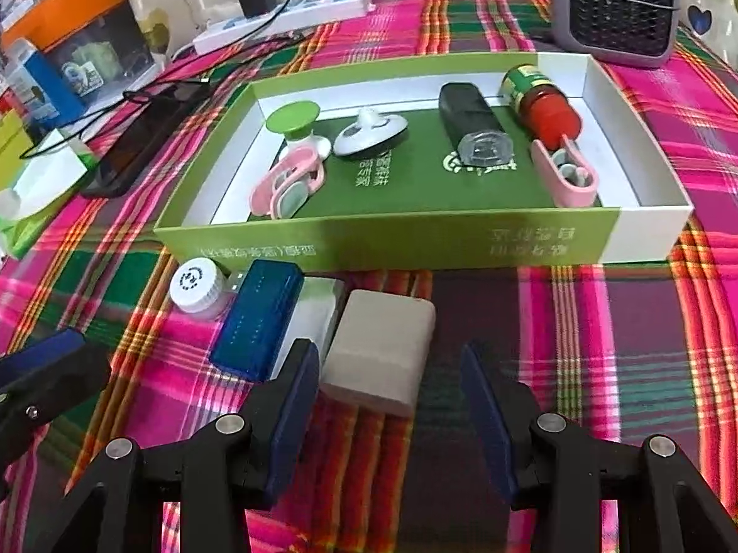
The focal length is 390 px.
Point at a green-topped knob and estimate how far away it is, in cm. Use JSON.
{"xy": [293, 120], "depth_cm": 20.5}
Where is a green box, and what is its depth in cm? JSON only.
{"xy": [390, 248], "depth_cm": 15.3}
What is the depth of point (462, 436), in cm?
12.0
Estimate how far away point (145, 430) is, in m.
0.134
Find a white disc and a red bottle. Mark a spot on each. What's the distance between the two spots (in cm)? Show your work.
White disc: pixel (371, 135), depth ≈ 19.8 cm
Red bottle: pixel (544, 107), depth ≈ 18.4 cm
Offset in the image plane ≈ 9.3 cm
Depth offset = 19.8 − 18.4 = 1.4 cm
Straight-line distance = √(offset in the image plane² + depth offset²) = √(9.3² + 1.4²) = 9.4 cm
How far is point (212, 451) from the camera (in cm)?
6.5
